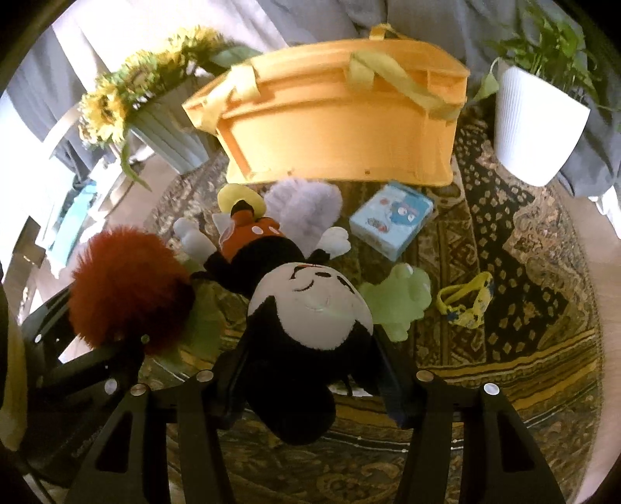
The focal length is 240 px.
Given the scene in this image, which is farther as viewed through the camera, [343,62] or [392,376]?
[343,62]

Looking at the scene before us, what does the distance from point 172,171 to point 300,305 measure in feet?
1.564

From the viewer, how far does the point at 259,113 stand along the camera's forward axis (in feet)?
0.678

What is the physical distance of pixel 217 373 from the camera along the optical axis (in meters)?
0.077

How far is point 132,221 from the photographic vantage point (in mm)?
364

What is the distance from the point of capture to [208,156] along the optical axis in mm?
381

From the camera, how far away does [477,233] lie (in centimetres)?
20.3

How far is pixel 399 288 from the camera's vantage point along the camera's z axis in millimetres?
161

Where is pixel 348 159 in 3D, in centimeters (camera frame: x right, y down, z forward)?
(3.8, -12.1, 24.9)

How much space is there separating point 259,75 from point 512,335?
322 millimetres

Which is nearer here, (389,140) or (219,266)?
(219,266)

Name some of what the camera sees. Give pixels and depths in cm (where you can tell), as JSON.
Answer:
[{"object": "patterned round rug", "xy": [523, 272]}, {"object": "pale grey fluffy toy", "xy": [302, 204], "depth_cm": 20.5}, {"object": "light blue box", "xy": [392, 220], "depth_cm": 19.8}, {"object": "orange fabric storage basket", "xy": [337, 127], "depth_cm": 21.1}, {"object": "green plant", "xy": [535, 124]}, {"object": "Mickey Mouse plush", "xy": [302, 310], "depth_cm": 8.9}]

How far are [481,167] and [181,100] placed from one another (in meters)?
0.448

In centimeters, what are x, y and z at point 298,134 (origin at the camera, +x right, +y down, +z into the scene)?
(-1.7, -14.2, 22.9)

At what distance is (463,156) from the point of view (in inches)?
10.10

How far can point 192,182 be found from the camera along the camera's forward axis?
35.7cm

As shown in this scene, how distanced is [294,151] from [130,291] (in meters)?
0.232

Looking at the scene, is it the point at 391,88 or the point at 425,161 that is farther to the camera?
the point at 425,161
